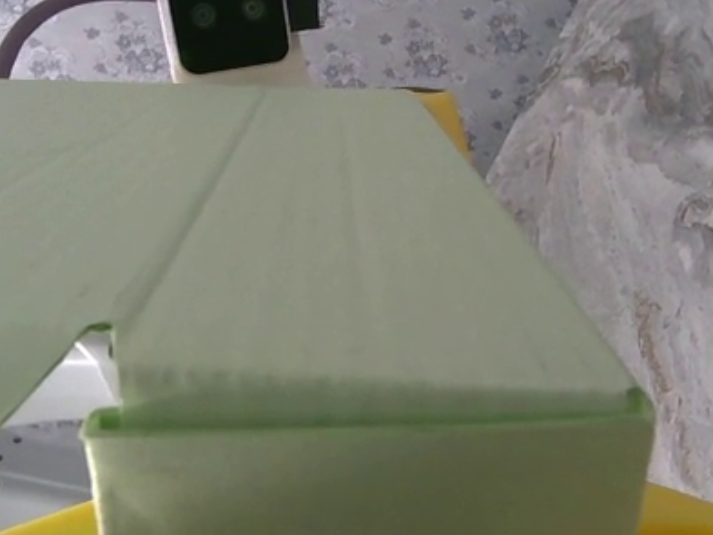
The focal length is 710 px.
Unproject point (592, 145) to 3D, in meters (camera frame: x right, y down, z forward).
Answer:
(0.178, -0.092, 0.529)

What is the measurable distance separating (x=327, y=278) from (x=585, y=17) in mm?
633

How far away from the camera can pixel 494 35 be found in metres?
0.704

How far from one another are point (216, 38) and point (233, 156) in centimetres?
16.1

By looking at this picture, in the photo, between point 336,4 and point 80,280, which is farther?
point 336,4

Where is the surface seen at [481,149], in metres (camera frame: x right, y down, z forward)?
(0.132, -0.125, 0.746)

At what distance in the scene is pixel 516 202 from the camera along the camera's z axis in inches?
24.23

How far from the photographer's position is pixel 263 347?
0.179 ft

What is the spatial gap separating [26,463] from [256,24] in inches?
17.16

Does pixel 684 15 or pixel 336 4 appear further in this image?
pixel 336 4

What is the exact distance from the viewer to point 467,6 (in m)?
0.692

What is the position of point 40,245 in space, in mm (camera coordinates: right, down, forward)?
(-32, -2, 71)

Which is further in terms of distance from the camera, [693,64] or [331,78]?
[331,78]

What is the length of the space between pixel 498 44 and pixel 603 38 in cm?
15.3

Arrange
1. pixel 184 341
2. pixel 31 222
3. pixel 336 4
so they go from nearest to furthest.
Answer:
pixel 184 341, pixel 31 222, pixel 336 4

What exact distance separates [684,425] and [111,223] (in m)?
0.340

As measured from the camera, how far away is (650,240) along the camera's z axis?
425 mm

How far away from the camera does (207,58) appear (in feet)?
0.817

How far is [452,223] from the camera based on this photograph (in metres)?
0.081

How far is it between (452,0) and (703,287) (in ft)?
1.409

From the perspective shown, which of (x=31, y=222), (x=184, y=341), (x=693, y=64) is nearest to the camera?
(x=184, y=341)

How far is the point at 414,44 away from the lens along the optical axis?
69.9 cm

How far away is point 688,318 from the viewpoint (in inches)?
14.65
